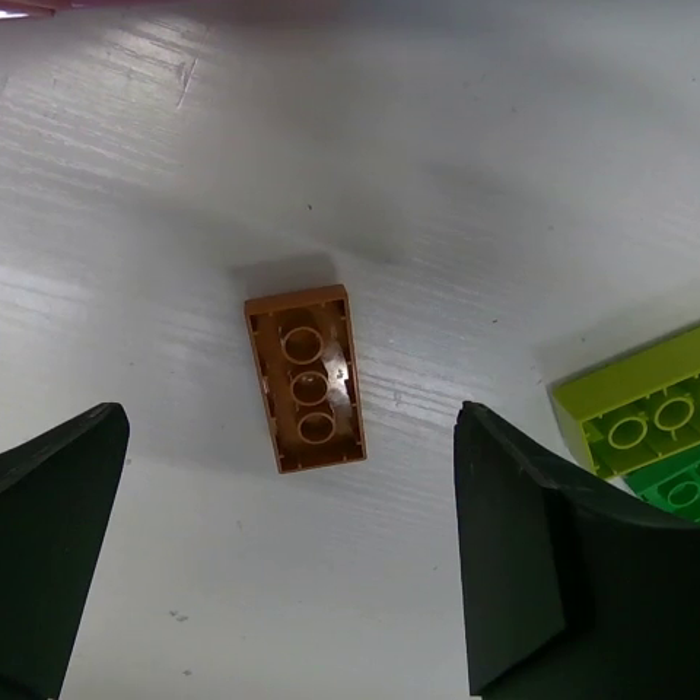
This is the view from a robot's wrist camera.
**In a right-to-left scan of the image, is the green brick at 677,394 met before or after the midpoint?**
before

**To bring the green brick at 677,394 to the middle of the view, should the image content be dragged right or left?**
left

